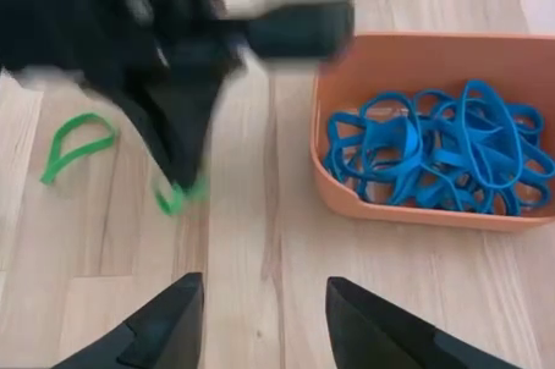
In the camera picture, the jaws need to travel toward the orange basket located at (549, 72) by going up.
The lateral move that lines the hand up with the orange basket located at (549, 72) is 17.4cm right.
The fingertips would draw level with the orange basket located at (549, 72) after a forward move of 14.9cm.
